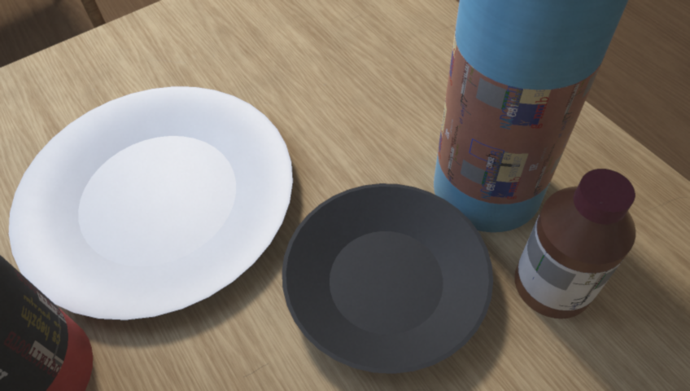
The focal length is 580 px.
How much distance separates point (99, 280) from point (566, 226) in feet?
1.076

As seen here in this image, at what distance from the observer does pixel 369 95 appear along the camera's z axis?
53.8 centimetres

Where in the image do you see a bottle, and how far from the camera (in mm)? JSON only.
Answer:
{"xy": [577, 244], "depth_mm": 340}

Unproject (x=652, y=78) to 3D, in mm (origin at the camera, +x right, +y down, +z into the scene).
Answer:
(723, -274, 1358)

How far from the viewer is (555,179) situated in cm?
47.6

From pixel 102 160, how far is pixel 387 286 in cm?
27.2

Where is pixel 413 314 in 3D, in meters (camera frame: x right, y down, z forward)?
(0.049, 0.084, 0.411)

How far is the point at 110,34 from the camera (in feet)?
1.978

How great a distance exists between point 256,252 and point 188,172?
0.360 ft

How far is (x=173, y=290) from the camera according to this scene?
1.375 ft

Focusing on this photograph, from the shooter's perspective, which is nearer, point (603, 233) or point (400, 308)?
point (603, 233)

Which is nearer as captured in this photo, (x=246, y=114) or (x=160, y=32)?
(x=246, y=114)

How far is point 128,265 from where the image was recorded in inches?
17.41

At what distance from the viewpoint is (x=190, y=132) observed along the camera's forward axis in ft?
1.687

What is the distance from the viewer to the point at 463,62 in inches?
13.46

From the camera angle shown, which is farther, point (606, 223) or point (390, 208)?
point (390, 208)

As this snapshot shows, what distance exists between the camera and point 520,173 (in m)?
0.386

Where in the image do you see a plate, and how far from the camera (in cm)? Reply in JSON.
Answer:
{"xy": [150, 203], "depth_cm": 47.5}

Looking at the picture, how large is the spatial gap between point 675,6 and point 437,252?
4.680 feet
